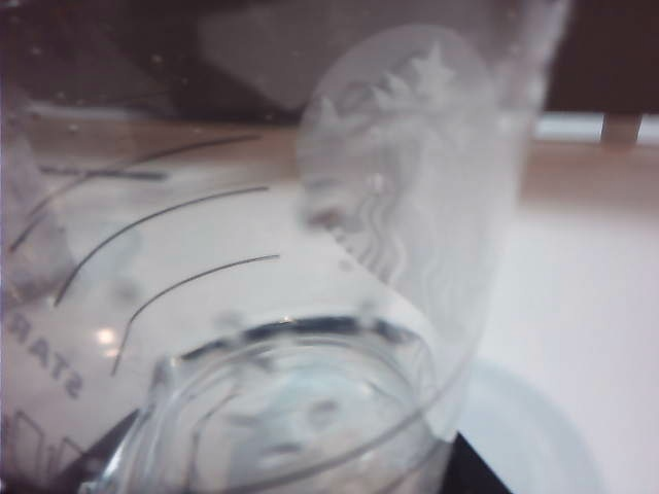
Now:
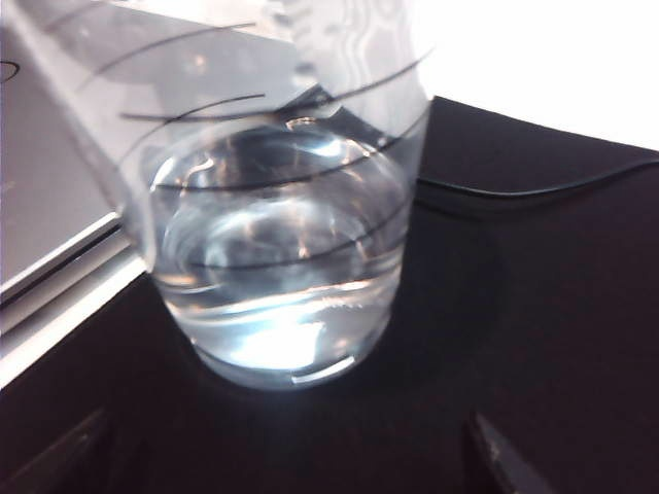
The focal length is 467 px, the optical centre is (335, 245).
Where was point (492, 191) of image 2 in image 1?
out of view
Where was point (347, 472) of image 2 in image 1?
out of view
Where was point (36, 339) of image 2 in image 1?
out of view
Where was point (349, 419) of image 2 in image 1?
out of view
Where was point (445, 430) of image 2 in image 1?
out of view
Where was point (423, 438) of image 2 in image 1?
out of view
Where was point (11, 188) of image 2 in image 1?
out of view
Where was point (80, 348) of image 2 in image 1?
out of view
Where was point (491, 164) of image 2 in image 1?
out of view
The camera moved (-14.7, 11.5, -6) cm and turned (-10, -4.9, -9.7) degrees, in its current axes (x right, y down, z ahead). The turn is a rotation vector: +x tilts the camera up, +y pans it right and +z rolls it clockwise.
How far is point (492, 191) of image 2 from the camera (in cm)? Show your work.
In image 1: out of view, so can't triangulate
Estimated depth ≈ 18.5 cm
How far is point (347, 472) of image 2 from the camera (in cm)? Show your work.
In image 1: out of view, so can't triangulate
Estimated depth ≈ 11.1 cm
